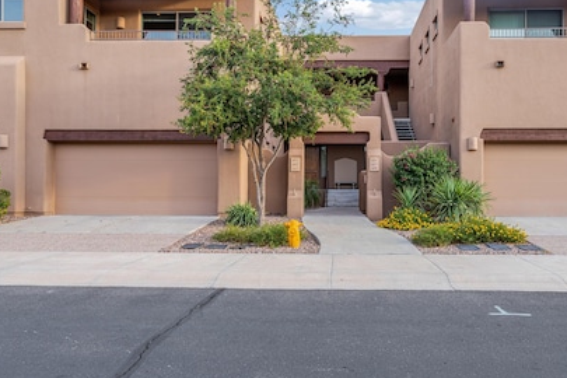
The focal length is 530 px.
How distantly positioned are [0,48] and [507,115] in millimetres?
15760

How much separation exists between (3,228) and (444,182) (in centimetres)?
1161

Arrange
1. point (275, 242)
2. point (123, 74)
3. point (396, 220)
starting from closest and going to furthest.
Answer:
point (275, 242)
point (396, 220)
point (123, 74)

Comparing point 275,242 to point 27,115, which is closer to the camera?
point 275,242

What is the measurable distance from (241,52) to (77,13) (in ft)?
26.5

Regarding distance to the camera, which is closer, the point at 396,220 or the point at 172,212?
the point at 396,220

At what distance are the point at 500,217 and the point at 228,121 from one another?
30.5ft

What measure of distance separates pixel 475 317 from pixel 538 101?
11955 mm

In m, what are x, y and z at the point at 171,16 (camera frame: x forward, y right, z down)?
(19.19, -3.93, -6.11)

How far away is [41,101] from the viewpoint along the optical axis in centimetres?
1701

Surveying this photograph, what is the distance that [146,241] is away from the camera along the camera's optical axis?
11.9 metres

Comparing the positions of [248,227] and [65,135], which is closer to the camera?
[248,227]

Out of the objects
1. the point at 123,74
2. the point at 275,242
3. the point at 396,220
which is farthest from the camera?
the point at 123,74

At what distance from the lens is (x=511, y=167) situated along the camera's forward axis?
16196 millimetres

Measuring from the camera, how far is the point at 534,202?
16122mm

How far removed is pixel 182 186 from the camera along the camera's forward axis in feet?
56.0

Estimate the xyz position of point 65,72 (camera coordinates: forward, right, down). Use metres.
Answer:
(16.85, -6.68, -3.58)

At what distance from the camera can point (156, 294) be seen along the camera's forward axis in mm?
7310

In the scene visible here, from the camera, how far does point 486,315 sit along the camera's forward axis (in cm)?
604

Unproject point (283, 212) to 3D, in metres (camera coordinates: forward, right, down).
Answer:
(17.44, 0.02, 0.76)

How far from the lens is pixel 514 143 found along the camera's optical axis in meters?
16.2

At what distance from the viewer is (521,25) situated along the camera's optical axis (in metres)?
18.5

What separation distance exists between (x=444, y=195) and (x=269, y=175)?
19.8ft
